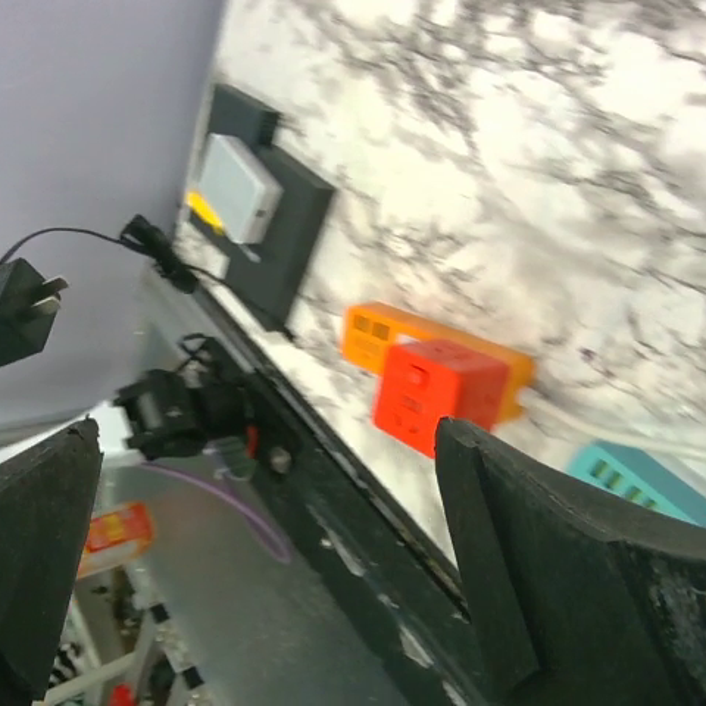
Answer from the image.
[request] Thinking about the black plug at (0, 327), would the red cube socket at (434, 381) need to go farther away from the camera or closer to the camera to end up in the same spot?
[reply] closer
[request] To get to the orange power strip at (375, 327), must the teal socket block at (624, 471) move right or left in the picture?
[reply] left
[request] Measured against the red cube socket, does the teal socket block at (624, 471) sit left or right in the frame?
[reply] right
[request] hey, in this photo is the black plug on the left or right side of the orange power strip?
[reply] left
[request] For reaching the orange power strip, does the teal socket block at (624, 471) go up or down in the picture?
[reply] up
